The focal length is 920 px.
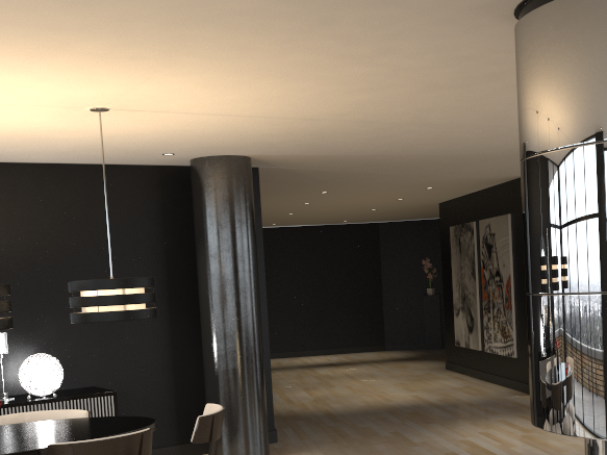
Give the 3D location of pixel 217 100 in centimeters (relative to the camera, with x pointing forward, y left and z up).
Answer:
(582, 53, 77)

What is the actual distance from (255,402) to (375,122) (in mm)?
2831

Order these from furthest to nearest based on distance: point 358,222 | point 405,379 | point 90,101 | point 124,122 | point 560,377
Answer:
1. point 358,222
2. point 405,379
3. point 124,122
4. point 90,101
5. point 560,377

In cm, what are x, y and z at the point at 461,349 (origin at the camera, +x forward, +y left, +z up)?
(1414, -247, -189)

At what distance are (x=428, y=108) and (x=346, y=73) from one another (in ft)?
4.52

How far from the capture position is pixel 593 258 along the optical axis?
11.9ft

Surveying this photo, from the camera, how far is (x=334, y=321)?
19294 millimetres

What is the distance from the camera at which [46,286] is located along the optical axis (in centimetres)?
803

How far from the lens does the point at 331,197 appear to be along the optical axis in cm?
1300

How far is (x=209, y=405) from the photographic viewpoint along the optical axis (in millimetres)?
6163

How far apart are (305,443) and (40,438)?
4017mm

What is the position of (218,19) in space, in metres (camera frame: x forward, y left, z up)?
(4.09, 0.36, 0.88)

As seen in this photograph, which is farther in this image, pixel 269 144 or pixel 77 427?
pixel 269 144

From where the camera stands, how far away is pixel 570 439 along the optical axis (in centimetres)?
821

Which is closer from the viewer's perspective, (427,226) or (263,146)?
(263,146)

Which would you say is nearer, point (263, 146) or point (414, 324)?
point (263, 146)

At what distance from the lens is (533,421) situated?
401cm

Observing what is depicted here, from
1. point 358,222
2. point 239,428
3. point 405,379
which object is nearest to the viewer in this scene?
point 239,428

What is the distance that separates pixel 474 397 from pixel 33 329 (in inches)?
229

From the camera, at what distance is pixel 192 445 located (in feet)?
28.1

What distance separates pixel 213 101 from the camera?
19.2 ft

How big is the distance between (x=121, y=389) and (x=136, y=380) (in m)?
0.17

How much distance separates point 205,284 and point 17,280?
1597 millimetres
